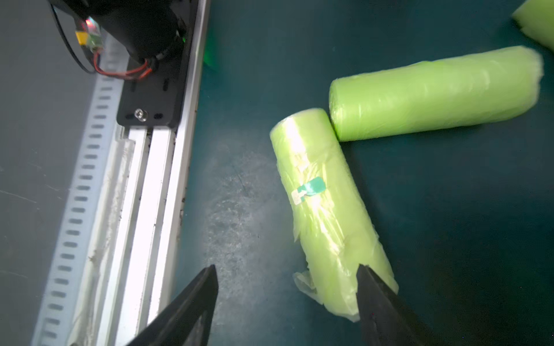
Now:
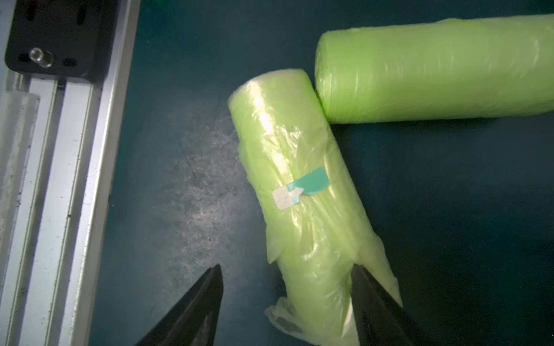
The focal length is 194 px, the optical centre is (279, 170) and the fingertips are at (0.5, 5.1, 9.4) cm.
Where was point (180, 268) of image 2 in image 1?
[236, 261]
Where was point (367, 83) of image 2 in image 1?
[367, 111]
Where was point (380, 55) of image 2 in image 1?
[374, 91]
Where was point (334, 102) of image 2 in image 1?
[345, 126]
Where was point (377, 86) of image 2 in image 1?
[374, 112]
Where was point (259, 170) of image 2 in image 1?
[288, 180]
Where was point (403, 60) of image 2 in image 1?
[391, 93]
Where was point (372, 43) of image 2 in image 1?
[368, 84]
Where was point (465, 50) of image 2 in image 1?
[435, 82]
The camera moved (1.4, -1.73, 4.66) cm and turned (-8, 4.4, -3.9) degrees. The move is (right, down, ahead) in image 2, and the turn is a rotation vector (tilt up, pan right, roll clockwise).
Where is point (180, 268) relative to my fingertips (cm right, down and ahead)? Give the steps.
In image 1: (236, 261)
Lens distortion: small
Without the rotation = (236, 261) rotated by (8, -4.4, 3.9) degrees = (218, 228)
Disparity in y = 228 − 268 = -40 px
Pixels from centre = 228 − 170 = 58 px
Depth = (focal length × move down − pixels from centre × move ahead) / disparity = (194 × (-1.73) − 58 × 4.66) / (-40) = (-335.62 − 270.28) / (-40) = -605.9 / (-40) = 15.1 cm
Right of the camera ≈ -7.7 cm
Down from the camera ≈ 7.2 cm
Offset = (right, down, depth) − fingertips = (-7.7, 7.2, 15.1) − (0.5, 5.1, 9.4) = (-8.2, 2.1, 5.7) cm
Between the fingers? no
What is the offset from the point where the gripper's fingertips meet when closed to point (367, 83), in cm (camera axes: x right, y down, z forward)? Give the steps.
In image 1: (367, 111)
Lens distortion: small
Without the rotation = (367, 111) rotated by (8, -4.4, 3.9) degrees = (358, 88)
Disparity in x = 358 − 367 = -9 px, too small to triangulate
Depth by eye ≈ 10.7 cm
Right of the camera ≈ 4.8 cm
Down from the camera ≈ -4.5 cm
Offset = (right, down, depth) − fingertips = (4.8, -4.5, 10.7) − (0.5, 5.1, 9.4) = (4.3, -9.6, 1.3) cm
Between the fingers? no
